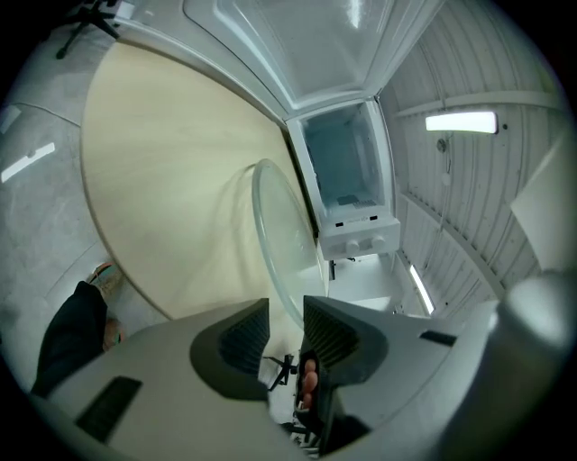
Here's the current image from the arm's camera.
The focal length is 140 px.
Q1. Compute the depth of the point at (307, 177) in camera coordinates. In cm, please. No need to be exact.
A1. Roughly 35 cm.

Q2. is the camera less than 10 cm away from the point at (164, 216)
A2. yes

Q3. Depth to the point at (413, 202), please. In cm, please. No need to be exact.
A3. The depth is 241 cm.

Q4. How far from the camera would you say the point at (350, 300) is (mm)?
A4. The depth is 4296 mm.

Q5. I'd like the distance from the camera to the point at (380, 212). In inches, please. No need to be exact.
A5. Roughly 13 in from the viewpoint.

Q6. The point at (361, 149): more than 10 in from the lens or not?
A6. yes

